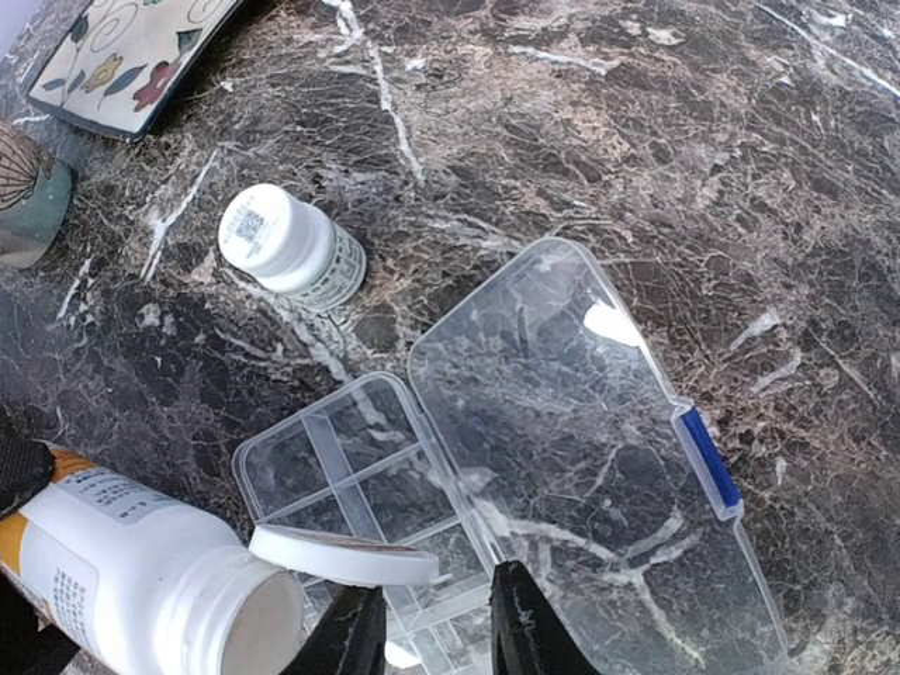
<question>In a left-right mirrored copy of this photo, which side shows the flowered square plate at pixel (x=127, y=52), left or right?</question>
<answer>Right.</answer>
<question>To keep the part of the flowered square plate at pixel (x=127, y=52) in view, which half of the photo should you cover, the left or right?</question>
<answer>Right.</answer>
